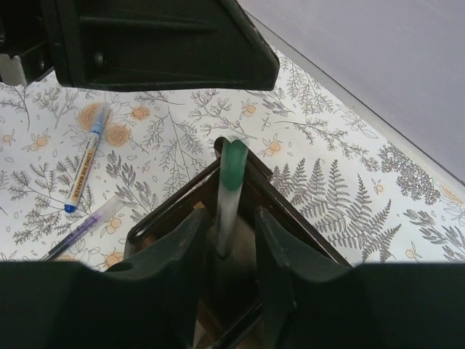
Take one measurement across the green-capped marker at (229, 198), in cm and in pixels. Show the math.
True size: about 1.1 cm
Endpoints: (218, 196), (239, 200)
Apparent size = sqrt((239 - 218)^2 + (200 - 196)^2) = 21 px
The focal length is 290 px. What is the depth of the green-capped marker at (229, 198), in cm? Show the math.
Distance = focal length * true size / apparent size = 290 * 1.1 / 21 = 15.2 cm
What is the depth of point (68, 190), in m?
0.31
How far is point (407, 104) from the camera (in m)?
0.33
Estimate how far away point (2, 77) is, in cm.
8.5
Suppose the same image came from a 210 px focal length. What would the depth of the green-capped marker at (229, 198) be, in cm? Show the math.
Distance = focal length * true size / apparent size = 210 * 1.1 / 21 = 11.0 cm
